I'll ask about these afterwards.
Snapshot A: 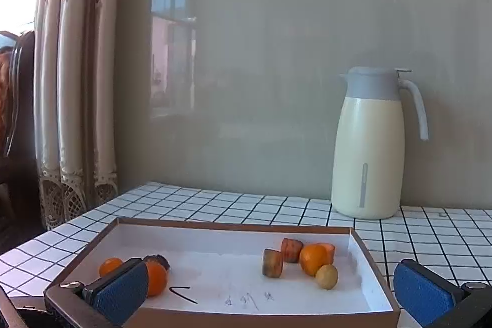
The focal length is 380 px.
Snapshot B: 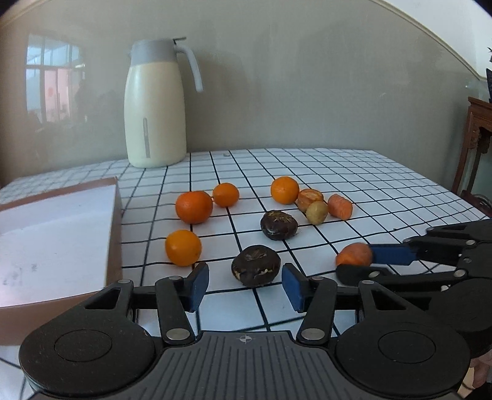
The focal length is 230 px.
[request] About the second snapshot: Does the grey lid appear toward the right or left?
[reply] left
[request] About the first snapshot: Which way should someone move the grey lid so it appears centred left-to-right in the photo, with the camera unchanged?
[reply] left
